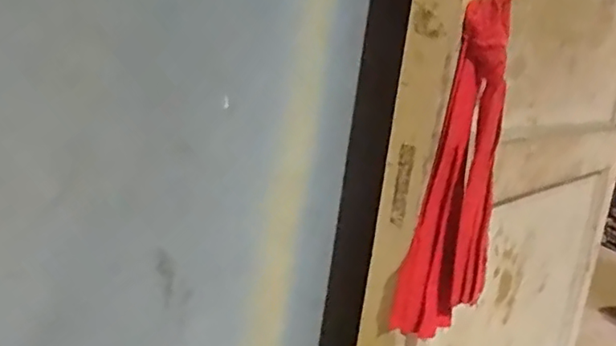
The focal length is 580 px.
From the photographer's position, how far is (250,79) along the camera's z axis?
46.7cm

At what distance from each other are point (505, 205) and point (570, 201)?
27.6cm

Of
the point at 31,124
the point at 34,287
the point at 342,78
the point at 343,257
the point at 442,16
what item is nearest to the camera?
the point at 31,124

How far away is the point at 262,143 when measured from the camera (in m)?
0.50

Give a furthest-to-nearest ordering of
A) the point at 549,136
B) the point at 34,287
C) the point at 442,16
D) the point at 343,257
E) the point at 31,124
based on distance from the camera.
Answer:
the point at 549,136 > the point at 343,257 > the point at 442,16 > the point at 34,287 > the point at 31,124

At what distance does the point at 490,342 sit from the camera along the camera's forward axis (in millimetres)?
812

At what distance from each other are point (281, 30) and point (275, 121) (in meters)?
0.08

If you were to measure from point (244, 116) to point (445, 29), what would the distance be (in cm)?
19.7

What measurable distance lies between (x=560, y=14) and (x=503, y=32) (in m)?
0.29

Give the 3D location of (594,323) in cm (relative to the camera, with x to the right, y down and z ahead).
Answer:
(104.3, 54.9, 216.4)

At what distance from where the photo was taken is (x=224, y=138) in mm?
466

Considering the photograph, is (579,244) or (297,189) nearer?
(297,189)

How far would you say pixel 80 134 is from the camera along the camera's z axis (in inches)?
13.77

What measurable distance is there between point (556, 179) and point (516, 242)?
0.13 meters

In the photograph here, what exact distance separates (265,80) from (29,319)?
250 millimetres

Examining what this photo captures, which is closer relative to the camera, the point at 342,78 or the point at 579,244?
the point at 342,78

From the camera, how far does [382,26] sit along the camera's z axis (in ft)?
1.99

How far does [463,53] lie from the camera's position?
0.53 meters

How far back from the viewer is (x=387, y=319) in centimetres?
57.6

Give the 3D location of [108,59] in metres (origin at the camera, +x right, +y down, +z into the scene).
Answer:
(-0.118, -0.067, 0.341)

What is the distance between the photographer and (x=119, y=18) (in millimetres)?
331

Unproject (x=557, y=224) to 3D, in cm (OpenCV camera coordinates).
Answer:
(39.2, 8.1, 93.1)

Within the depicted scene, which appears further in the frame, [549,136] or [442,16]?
[549,136]
